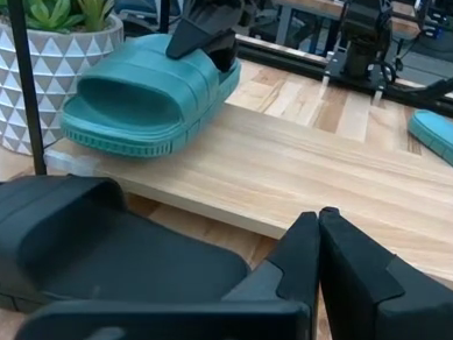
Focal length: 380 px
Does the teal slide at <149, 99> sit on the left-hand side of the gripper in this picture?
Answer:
Yes
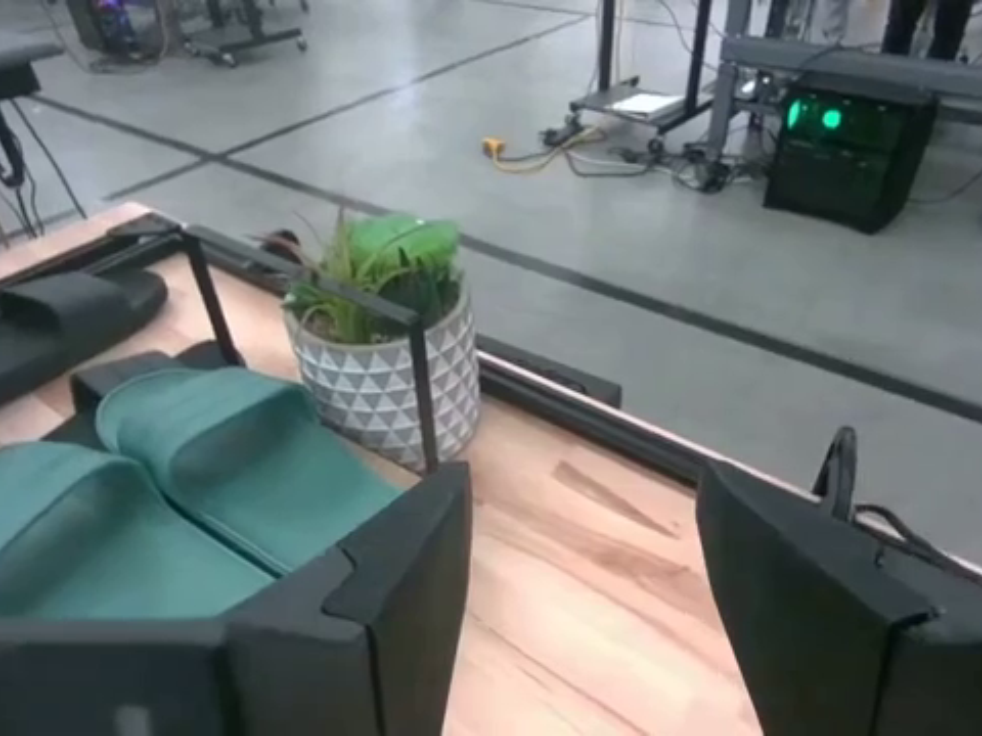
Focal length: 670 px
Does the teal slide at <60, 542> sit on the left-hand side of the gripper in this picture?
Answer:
Yes
